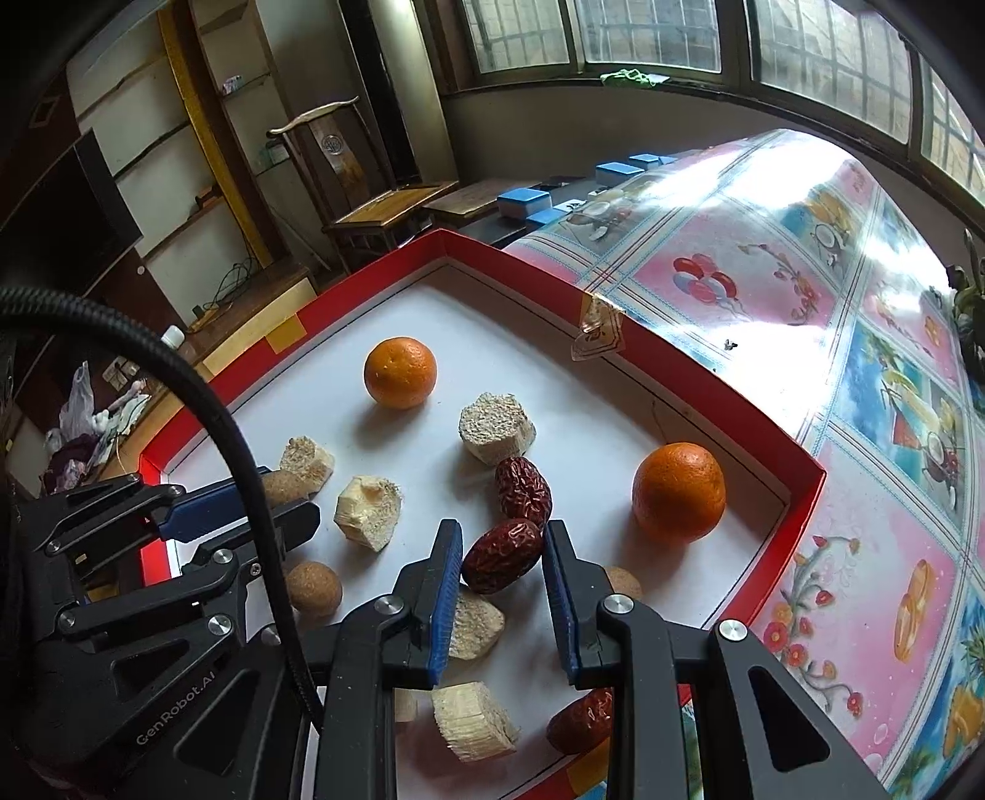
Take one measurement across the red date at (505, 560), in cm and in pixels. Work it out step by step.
Real span: about 1.7 cm
Edge pixels: (485, 533), (518, 577)
Span in pixels = sqrt((518 - 485)^2 + (577 - 533)^2) = 55 px
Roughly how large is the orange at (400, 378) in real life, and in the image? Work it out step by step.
Real span: about 3.2 cm
Edge pixels: (400, 337), (400, 408)
Span in pixels = 408 - 337 = 71 px
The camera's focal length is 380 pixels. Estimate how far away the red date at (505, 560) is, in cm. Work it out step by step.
Depth = focal length * real span / span in pixels = 380 * 1.7 / 55 = 11.7 cm
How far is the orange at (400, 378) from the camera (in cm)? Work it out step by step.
Depth = focal length * real span / span in pixels = 380 * 3.2 / 71 = 17.1 cm
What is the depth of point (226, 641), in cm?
6.2
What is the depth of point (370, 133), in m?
1.170
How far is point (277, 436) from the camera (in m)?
0.187
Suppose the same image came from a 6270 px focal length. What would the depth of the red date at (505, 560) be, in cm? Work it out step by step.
Depth = focal length * real span / span in pixels = 6270 * 1.7 / 55 = 193.8 cm
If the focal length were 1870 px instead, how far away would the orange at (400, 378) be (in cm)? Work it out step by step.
Depth = focal length * real span / span in pixels = 1870 * 3.2 / 71 = 84.3 cm
